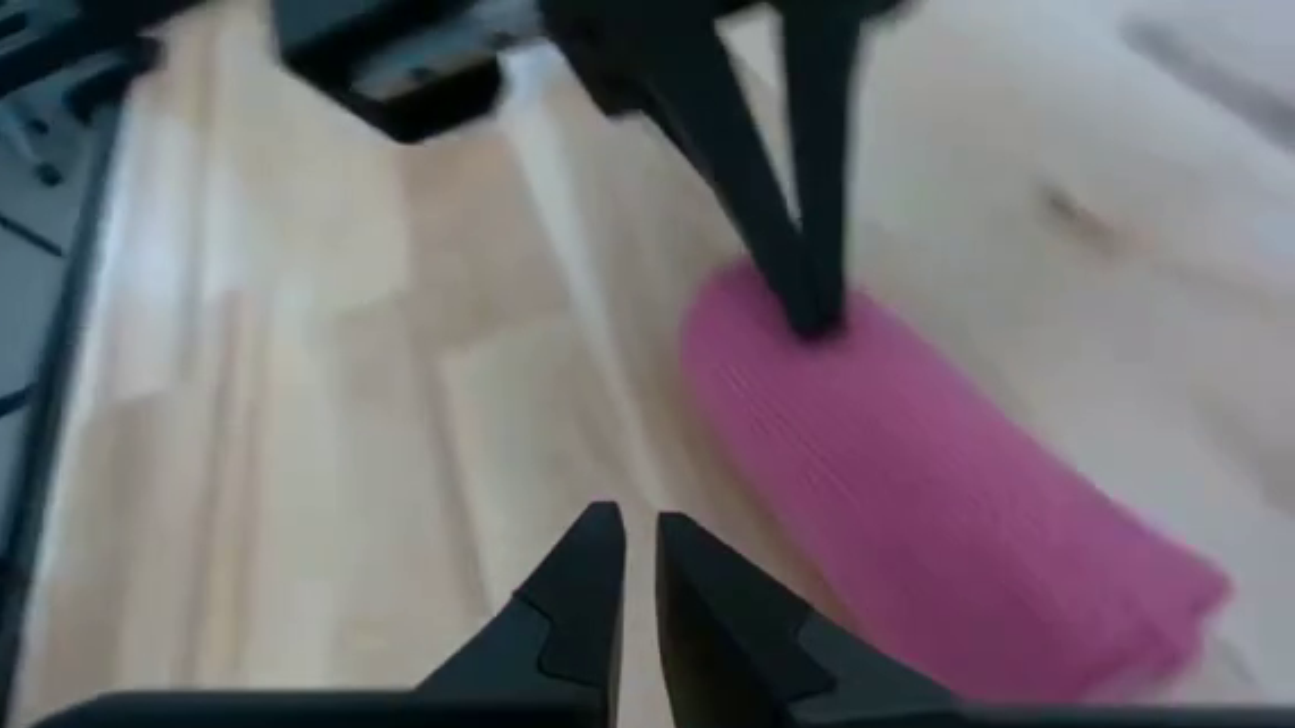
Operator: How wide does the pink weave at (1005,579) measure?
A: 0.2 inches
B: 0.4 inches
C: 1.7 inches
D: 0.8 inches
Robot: C
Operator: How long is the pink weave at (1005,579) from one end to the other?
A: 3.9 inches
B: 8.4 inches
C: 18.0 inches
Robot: A
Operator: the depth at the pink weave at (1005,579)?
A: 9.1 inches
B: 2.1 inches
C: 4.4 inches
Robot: C
